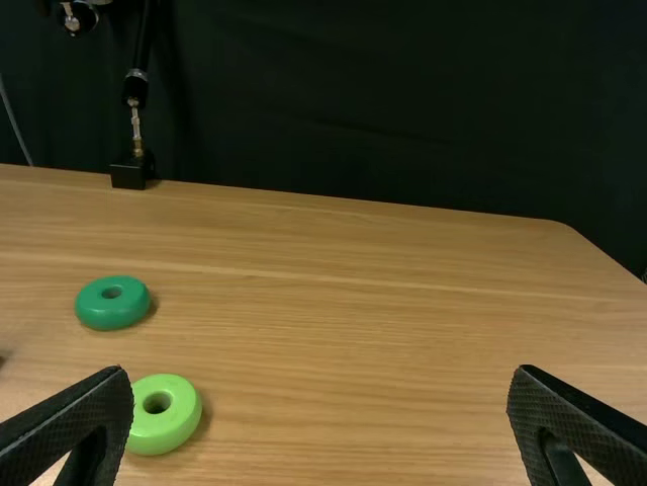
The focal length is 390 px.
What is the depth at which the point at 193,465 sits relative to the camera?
0.236 metres

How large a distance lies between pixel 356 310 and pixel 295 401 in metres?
0.126

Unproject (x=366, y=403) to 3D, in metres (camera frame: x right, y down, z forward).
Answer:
(0.037, 0.118, 0.292)

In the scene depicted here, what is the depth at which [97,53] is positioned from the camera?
23.70 inches

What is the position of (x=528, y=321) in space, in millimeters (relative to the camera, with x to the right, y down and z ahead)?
(220, 80, 407)

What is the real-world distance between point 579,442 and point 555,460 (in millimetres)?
14

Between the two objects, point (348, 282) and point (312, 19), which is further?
point (312, 19)

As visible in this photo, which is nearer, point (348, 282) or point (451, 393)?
point (451, 393)

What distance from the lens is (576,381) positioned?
340mm

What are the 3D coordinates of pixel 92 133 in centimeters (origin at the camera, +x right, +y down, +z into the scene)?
(-38.2, -19.0, 66.2)

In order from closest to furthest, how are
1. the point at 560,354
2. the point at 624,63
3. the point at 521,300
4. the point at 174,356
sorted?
the point at 174,356, the point at 560,354, the point at 521,300, the point at 624,63

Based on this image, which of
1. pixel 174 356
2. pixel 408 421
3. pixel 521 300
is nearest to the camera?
pixel 408 421

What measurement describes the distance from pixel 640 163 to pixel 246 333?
2.471ft

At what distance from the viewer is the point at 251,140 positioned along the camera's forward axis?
0.684 m

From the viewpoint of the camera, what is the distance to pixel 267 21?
60.1cm

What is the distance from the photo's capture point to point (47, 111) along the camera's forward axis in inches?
25.42

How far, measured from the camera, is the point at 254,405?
10.95 inches

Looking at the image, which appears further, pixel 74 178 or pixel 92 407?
pixel 74 178

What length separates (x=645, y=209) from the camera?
2.378 ft

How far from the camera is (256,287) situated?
1.311 ft

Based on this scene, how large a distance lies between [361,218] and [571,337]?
0.976 ft

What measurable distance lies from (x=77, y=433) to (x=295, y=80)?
639 mm

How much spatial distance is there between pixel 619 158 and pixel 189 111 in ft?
2.465
